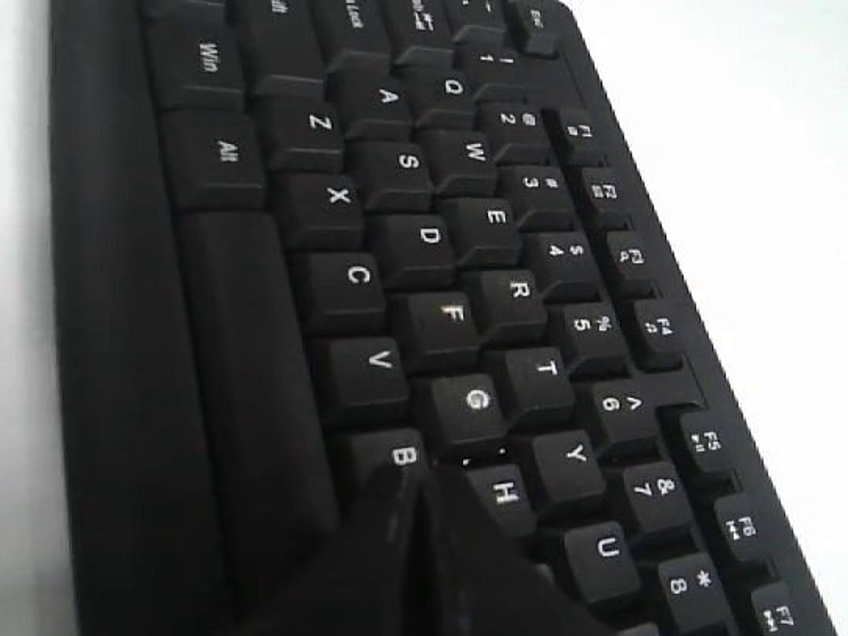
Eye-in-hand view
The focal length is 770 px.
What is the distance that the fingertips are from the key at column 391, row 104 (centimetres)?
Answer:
Estimated at 11 centimeters.
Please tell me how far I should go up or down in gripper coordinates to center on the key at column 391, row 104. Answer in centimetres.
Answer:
Move 6 centimeters up.
